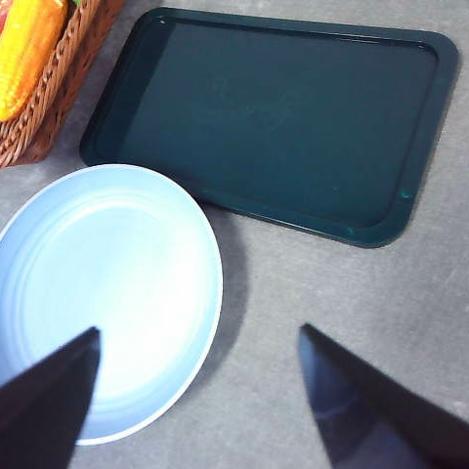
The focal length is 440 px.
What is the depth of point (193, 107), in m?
0.360
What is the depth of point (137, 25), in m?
0.405
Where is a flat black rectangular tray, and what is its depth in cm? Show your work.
Pixel: (270, 123)
Edge pixels: (116, 62), (433, 149)
Size in pixels = sqrt((433 - 116)^2 + (149 - 62)^2) = 329 px
Real size: about 27.0 cm
Distance = focal length * real size / size in pixels = 440 * 27.0 / 329 = 36.1 cm
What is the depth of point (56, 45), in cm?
38.3
